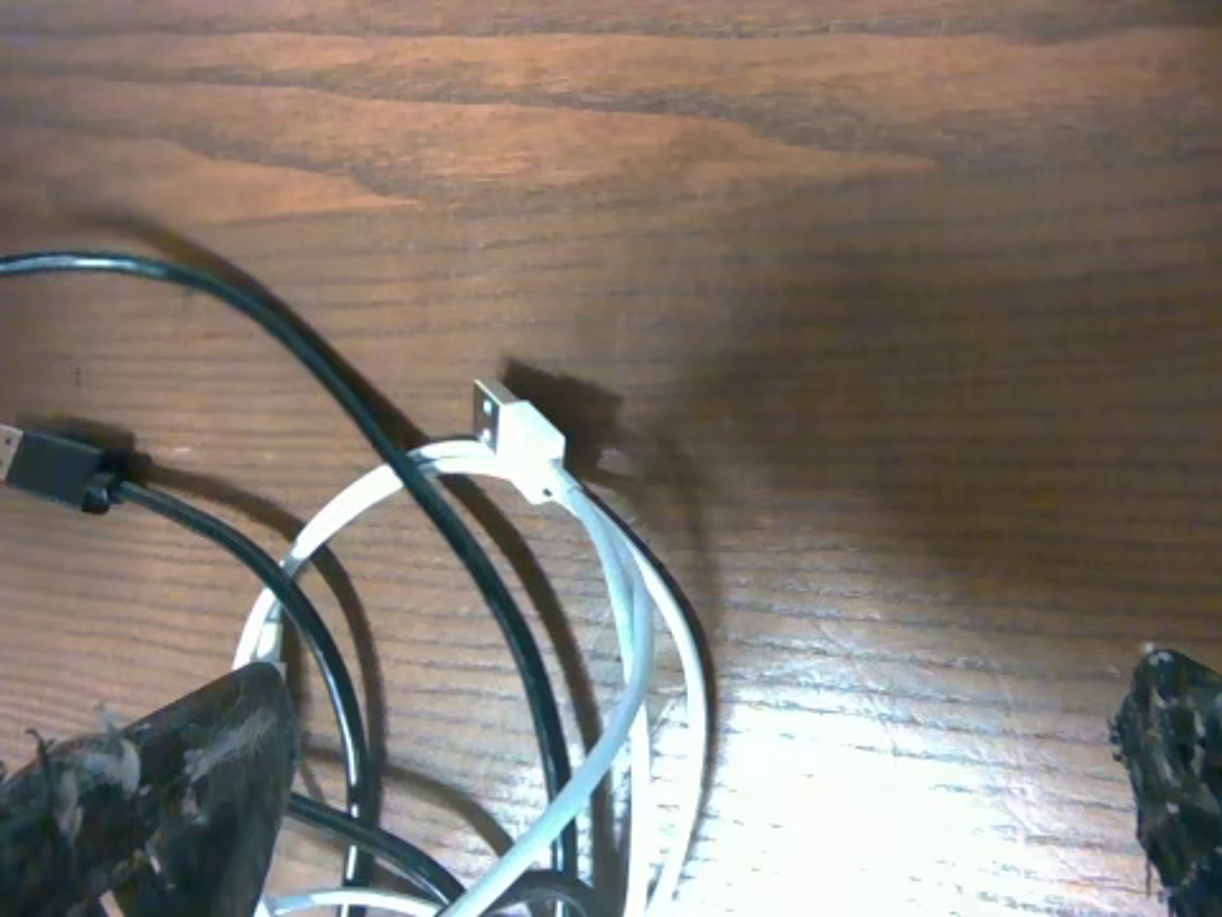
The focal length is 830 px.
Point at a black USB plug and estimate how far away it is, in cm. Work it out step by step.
Location: (62, 469)
Edges: (43, 494), (62, 436)
Size in the image = √((62 − 43)² + (494 − 436)²) = 61 px
True size ≈ 1.4 cm
Depth = focal length × true size / size in the image = 830 × 1.4 / 61 = 19.0 cm
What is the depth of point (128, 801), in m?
0.07
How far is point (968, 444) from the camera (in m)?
0.14
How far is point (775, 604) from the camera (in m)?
0.15
